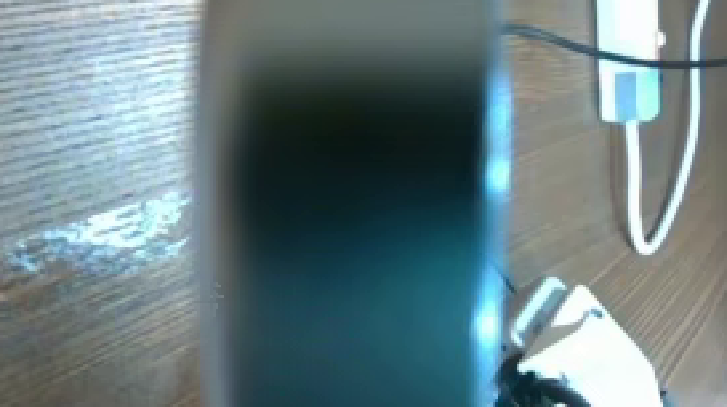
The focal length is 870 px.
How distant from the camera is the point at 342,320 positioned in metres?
0.04

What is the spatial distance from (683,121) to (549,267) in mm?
282

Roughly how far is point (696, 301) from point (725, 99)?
0.20 meters

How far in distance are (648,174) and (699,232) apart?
16.4 cm

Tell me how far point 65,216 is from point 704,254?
2.213ft

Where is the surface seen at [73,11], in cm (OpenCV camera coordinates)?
(-7.1, -4.7, 21.6)

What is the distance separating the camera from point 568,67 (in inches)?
19.18

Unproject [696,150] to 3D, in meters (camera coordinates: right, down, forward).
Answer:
(0.280, -0.044, 0.725)

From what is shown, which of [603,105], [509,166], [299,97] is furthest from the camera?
[603,105]

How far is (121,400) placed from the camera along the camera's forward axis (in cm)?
22.8

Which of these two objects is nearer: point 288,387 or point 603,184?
point 288,387

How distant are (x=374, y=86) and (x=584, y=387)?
247mm

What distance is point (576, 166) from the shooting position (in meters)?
0.50

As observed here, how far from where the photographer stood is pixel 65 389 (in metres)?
0.21

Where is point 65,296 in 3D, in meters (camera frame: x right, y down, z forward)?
(-0.074, 0.023, 0.214)

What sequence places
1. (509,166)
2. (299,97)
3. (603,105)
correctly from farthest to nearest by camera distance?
(603,105), (509,166), (299,97)

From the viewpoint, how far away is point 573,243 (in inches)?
19.67

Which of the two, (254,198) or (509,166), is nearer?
(254,198)

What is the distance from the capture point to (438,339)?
0.149 ft

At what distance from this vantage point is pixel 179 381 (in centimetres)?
24.5

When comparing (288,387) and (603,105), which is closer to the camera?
(288,387)

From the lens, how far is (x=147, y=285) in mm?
236
